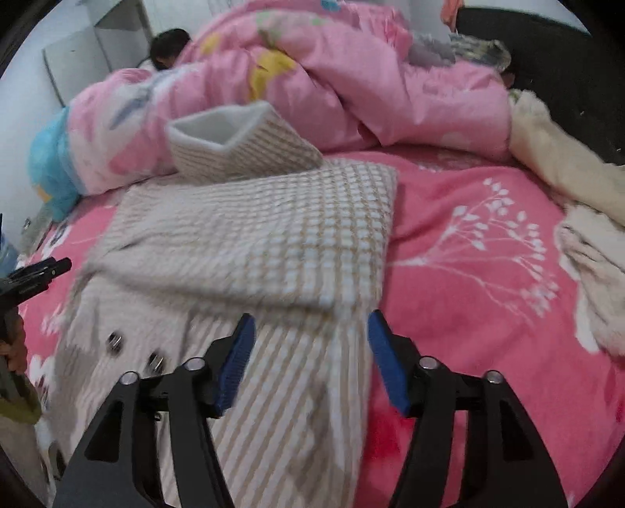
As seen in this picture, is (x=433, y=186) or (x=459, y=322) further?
(x=433, y=186)

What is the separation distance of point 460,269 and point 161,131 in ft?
1.469

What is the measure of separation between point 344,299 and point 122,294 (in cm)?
25.1

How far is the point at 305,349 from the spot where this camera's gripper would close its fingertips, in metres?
0.045

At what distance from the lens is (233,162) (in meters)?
0.281

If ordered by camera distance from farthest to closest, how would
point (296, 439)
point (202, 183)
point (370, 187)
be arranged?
point (202, 183), point (370, 187), point (296, 439)

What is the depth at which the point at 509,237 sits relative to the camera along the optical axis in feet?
0.644

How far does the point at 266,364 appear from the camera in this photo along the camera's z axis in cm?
16.1

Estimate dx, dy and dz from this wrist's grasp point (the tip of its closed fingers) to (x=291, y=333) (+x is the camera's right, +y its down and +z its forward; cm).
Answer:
(-1.4, 1.8, 4.3)

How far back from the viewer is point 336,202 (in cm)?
20.9

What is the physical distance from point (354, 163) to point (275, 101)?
0.140 metres

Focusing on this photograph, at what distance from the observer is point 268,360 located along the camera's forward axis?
0.163 meters

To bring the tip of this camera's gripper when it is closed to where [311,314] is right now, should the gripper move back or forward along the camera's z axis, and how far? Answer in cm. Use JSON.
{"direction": "forward", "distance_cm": 3.9}

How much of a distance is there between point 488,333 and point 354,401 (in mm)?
126

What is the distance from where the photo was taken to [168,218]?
244mm

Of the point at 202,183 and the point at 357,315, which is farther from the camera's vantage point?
the point at 202,183

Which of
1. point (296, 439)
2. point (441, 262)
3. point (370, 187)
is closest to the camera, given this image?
point (296, 439)

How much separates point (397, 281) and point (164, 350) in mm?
206

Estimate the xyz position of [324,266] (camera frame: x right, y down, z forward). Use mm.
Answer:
(10, 6, 167)

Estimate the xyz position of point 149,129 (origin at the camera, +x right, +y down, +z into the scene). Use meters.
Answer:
(-0.266, -0.214, 0.292)

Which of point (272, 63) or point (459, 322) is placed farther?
point (272, 63)

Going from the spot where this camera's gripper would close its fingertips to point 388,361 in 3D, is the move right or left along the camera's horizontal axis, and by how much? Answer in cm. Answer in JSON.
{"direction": "right", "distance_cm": 3.0}

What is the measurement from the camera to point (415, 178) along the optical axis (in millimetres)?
266

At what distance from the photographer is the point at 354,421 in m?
0.112

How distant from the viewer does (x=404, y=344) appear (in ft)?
0.289

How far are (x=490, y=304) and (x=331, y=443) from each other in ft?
0.549

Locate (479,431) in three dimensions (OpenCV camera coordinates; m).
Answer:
(0.054, 0.055, 0.047)
